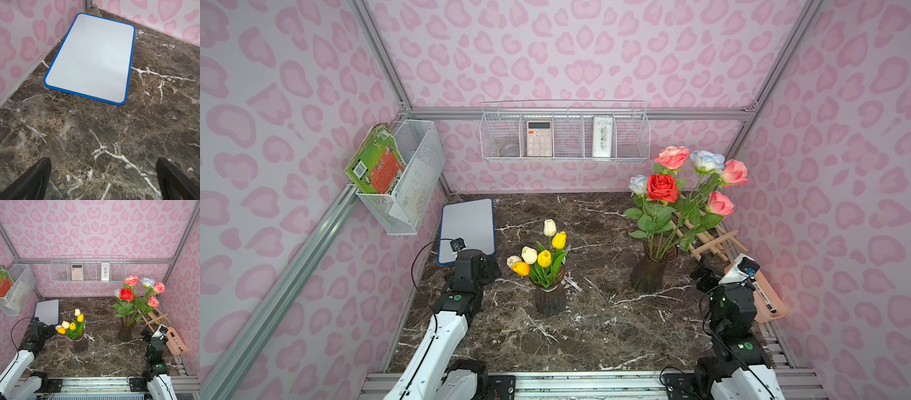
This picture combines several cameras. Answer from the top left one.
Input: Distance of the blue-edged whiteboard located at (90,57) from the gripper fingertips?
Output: Approx. 28.3 cm
